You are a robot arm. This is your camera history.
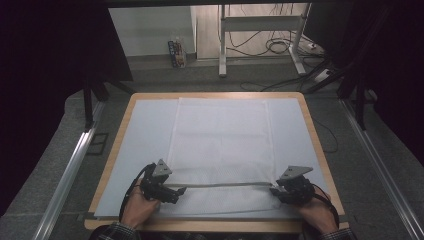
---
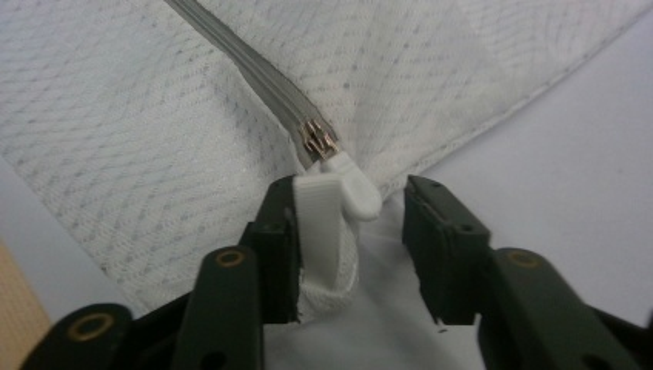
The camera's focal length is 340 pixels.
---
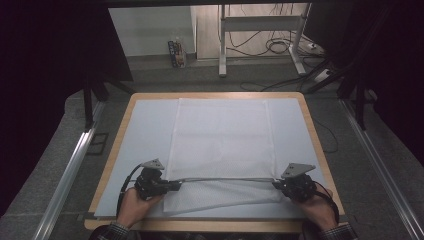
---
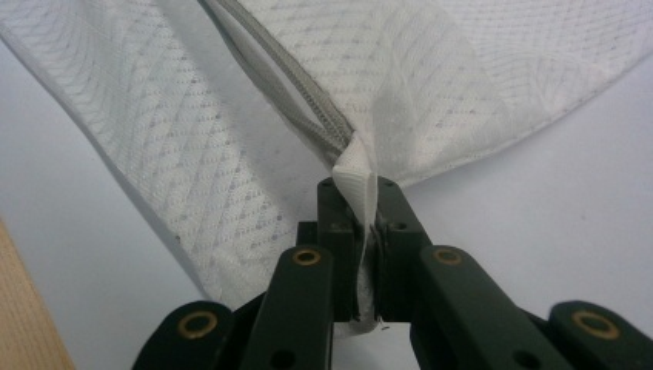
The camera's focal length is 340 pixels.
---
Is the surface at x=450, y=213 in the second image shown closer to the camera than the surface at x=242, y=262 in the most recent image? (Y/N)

Y

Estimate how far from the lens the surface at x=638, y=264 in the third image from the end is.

11.3 centimeters

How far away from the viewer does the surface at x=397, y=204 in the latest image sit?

8.4 centimeters

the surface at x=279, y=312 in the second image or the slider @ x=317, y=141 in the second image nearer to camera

The surface at x=279, y=312 in the second image

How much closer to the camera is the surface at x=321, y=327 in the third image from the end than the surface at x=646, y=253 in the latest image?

2.5 centimeters

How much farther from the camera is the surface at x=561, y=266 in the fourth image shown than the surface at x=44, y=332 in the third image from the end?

2.2 centimeters

